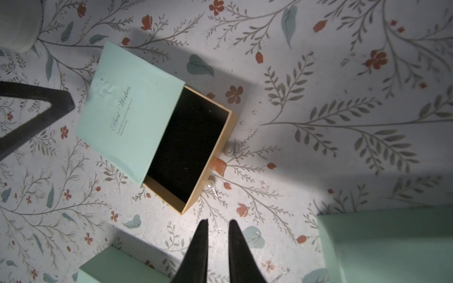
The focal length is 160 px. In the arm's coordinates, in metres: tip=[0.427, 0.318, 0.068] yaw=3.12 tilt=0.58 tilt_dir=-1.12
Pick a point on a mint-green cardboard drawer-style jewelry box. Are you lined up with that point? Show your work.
Mint-green cardboard drawer-style jewelry box: at (158, 129)
Spot straight below the gripper: (237, 199)
Error right in the picture ≈ -0.059 m
Error up in the picture ≈ 0.060 m
Picture right, in the arm's axes = (cos(yaw), sin(yaw)) = (cos(3.12), sin(3.12)) = (-1.000, 0.022)
Picture up, in the arm's axes = (-sin(yaw), cos(yaw)) = (-0.022, -1.000)
Move = error right * picture right + error up * picture up = -0.059 * (-1.000, 0.022) + 0.060 * (-0.022, -1.000) = (0.058, -0.061) m
Target = tip + move = (0.427, 0.318) + (0.058, -0.061) = (0.485, 0.257) m
Distance to move = sqrt(0.058^2 + (-0.061)^2) = 0.084 m
Lined up (within 0.02 m)? 0.084 >= 0.02, so no
